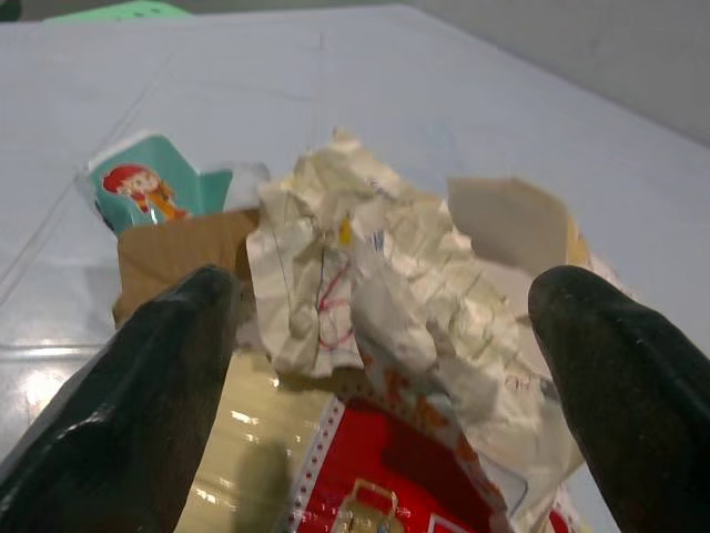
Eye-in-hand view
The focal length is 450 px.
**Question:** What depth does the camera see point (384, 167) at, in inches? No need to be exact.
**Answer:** Its depth is about 7 inches.

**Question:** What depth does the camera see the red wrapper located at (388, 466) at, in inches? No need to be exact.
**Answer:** Its depth is about 5 inches.

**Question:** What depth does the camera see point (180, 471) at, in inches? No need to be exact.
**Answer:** Its depth is about 3 inches.

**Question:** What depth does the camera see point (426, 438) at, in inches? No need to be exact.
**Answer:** Its depth is about 5 inches.

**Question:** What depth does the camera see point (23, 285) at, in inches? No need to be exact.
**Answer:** Its depth is about 7 inches.

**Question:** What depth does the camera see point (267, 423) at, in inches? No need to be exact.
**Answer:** Its depth is about 5 inches.

